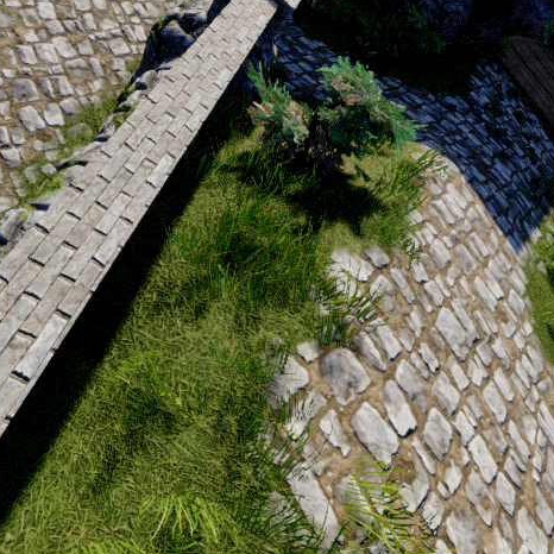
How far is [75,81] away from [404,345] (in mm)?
6512

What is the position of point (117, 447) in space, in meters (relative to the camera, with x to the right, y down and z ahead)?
(-1.06, 1.11, 2.50)

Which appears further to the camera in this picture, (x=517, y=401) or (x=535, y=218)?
(x=535, y=218)

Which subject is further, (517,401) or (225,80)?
(517,401)

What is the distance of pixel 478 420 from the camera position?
12.9 ft

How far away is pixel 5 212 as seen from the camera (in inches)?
202

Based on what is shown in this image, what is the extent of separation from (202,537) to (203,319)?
1.42m

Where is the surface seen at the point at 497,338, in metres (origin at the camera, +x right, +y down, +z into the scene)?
(2.49, 0.67, 4.75)

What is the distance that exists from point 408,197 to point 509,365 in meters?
2.18

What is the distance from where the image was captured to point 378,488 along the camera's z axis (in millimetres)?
2942

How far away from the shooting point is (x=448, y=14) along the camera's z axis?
9.54 meters

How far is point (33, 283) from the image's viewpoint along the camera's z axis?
2.00 m

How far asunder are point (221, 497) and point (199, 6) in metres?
6.02

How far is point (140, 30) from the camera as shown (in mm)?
6806

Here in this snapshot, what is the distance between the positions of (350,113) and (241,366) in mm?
3155

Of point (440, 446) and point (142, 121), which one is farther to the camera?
point (440, 446)

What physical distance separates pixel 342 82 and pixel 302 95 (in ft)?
8.21

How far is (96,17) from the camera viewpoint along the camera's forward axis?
6359 millimetres

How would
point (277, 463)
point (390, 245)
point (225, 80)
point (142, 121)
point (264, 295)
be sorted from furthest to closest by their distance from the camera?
point (390, 245)
point (225, 80)
point (264, 295)
point (142, 121)
point (277, 463)

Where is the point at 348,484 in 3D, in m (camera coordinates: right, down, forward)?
(0.46, 1.38, 2.78)

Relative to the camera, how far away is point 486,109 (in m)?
8.89

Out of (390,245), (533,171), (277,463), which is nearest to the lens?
(277,463)

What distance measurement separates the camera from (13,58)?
5.44 meters
